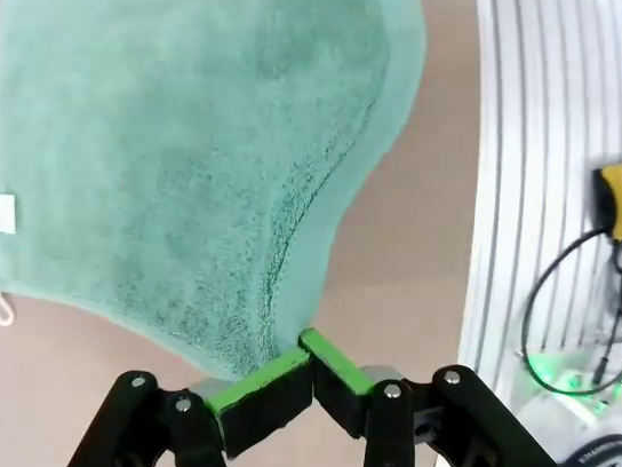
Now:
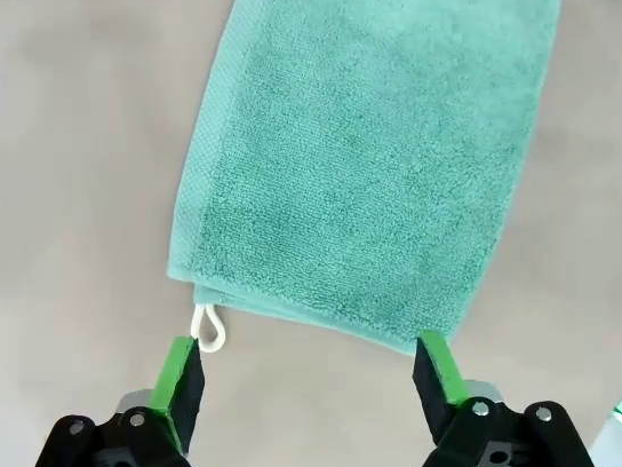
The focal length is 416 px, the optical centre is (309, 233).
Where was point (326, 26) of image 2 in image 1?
[14, 93]
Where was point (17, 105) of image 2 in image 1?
out of view
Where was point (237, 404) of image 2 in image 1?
[36, 369]
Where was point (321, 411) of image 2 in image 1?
[86, 375]
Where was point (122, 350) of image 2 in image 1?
out of view
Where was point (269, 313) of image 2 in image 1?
[28, 294]
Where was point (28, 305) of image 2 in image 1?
out of view
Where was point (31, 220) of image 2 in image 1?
out of view
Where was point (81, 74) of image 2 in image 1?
out of view
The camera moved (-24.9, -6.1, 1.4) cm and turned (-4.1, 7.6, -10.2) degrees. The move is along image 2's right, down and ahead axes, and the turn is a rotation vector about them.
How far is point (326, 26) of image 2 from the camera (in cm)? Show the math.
Same point in image 1: (14, 93)
Lens distortion: too large to triangulate
Estimated depth ≈ 20.2 cm
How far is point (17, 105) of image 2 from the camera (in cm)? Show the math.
Same point in image 1: out of view, so can't triangulate
Estimated depth ≈ 19.6 cm
